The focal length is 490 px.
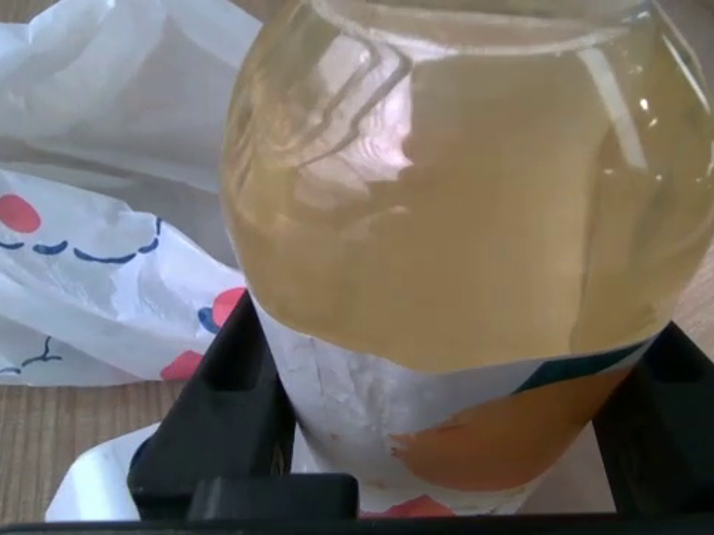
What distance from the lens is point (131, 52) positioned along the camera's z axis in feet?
0.90

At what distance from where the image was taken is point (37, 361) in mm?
192

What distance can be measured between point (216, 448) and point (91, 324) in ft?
0.42

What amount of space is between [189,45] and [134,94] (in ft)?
0.14

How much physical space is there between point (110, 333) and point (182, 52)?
0.591ft

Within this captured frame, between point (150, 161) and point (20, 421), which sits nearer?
point (20, 421)

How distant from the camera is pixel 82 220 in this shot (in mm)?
173

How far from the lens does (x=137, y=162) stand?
0.922 feet

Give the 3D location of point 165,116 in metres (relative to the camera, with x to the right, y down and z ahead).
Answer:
(-0.114, -0.091, 0.298)

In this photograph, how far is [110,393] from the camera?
0.659ft

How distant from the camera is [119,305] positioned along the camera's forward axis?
0.592 ft

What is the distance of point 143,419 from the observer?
0.20 metres

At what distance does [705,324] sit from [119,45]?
1.335 ft

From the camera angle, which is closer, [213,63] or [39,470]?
[39,470]

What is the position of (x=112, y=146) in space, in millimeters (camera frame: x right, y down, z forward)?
(-135, -68, 277)

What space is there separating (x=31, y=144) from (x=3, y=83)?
35mm

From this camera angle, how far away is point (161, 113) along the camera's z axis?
296mm

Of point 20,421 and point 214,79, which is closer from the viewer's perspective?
point 20,421

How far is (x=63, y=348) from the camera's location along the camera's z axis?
19.5 centimetres

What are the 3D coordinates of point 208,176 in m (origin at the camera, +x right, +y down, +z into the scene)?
(-0.089, -0.056, 0.301)

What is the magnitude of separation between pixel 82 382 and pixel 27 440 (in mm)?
27
